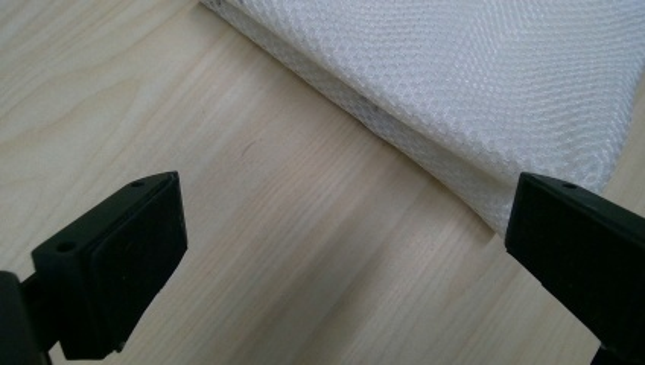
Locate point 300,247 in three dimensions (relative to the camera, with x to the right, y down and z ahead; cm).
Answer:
(-0.9, 2.8, 14.3)

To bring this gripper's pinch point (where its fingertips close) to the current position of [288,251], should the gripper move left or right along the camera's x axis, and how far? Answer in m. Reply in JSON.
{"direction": "left", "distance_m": 0.025}

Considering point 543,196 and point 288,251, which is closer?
point 543,196

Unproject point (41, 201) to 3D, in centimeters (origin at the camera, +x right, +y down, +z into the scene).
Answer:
(-11.5, 0.8, 13.5)

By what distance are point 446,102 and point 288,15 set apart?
0.247 feet

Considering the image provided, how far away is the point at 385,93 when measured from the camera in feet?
0.439

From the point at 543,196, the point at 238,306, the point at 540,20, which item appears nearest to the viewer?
the point at 543,196

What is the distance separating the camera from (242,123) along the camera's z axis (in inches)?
5.92

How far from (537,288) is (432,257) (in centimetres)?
5.0

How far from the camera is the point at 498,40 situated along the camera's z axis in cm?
15.5

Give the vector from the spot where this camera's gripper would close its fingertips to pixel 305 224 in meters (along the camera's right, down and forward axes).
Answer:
(-0.018, 0.012, 0.032)

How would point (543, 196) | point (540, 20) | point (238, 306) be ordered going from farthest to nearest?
point (540, 20), point (238, 306), point (543, 196)

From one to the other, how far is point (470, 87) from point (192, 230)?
0.134 m

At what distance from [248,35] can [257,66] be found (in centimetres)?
1.5

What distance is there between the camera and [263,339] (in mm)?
134

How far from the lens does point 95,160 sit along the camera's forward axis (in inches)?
5.53

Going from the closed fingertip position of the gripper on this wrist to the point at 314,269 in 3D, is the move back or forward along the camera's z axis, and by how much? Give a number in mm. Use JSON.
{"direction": "forward", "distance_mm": 29}

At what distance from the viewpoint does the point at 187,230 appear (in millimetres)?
139

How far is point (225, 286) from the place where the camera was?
0.137m

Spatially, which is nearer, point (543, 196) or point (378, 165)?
point (543, 196)

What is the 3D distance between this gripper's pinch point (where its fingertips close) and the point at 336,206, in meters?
0.036

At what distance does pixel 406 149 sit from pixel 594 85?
3.56 inches

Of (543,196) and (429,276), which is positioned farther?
(429,276)

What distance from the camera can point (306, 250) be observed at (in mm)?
143

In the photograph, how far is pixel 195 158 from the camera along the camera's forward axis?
0.476ft

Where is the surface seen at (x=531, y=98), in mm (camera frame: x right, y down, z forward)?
(93, -37, 143)

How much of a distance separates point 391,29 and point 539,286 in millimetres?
133
